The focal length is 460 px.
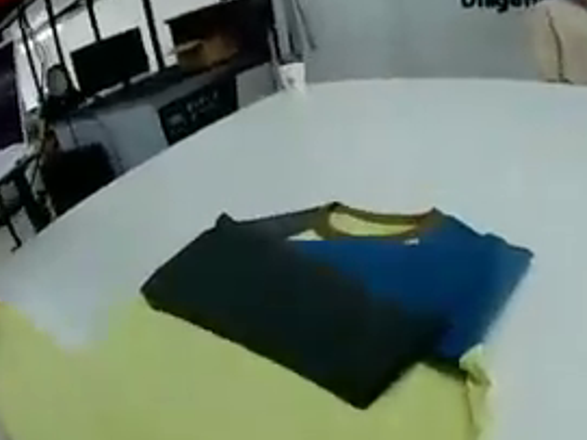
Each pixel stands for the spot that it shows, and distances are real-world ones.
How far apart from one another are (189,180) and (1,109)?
48.2cm

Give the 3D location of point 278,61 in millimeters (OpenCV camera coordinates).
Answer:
(-116, -1004, 2784)

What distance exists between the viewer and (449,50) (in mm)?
2573

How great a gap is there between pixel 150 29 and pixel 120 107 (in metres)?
2.41

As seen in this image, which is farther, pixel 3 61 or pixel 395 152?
pixel 3 61

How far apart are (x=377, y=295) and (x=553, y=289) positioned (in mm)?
148

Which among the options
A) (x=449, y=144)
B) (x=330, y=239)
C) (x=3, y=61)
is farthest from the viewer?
(x=3, y=61)

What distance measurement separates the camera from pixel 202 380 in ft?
1.08

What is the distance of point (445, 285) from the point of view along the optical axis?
35.6 centimetres

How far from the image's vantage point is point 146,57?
119.72 inches

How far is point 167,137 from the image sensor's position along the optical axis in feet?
7.97

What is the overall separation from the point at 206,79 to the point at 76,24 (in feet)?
12.11

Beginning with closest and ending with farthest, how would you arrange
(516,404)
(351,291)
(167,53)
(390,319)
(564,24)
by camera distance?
(516,404) < (390,319) < (351,291) < (564,24) < (167,53)

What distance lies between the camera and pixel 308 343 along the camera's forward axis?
1.101 ft

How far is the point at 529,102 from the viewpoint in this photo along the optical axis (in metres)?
0.81

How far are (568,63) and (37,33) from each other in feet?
21.11

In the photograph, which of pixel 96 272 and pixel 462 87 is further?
pixel 462 87

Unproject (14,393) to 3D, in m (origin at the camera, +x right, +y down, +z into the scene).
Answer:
(-0.201, 0.109, 0.261)

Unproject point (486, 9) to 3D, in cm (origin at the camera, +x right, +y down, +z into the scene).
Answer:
(107.6, -129.6, 234.8)

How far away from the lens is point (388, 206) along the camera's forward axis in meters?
0.52

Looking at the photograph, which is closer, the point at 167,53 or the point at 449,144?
the point at 449,144

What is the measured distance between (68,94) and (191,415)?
336.9cm

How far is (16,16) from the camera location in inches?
212.59
